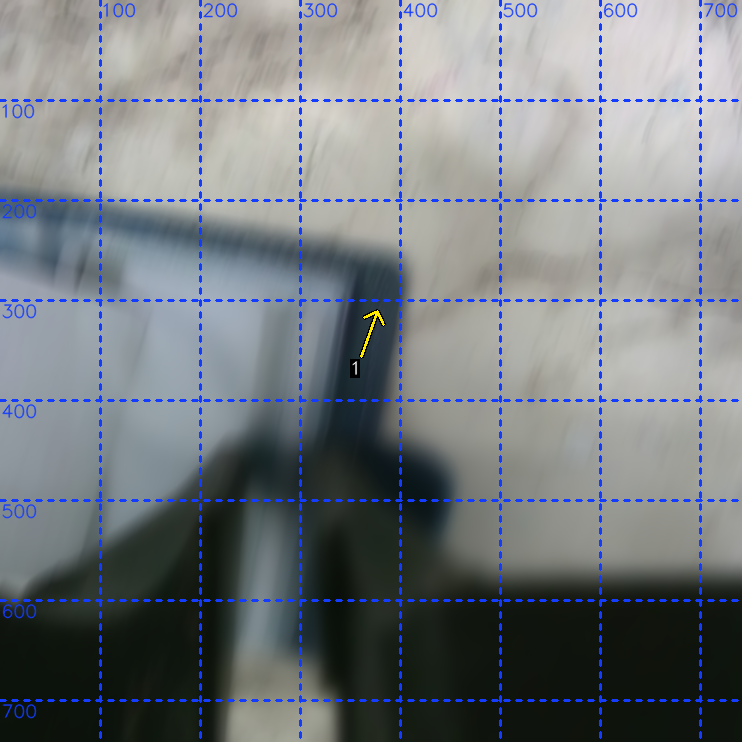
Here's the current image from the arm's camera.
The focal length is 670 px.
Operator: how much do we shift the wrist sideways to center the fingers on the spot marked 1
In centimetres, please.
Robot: 2.1 cm to the right
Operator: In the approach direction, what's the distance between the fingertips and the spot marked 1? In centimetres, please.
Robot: 2.1 cm
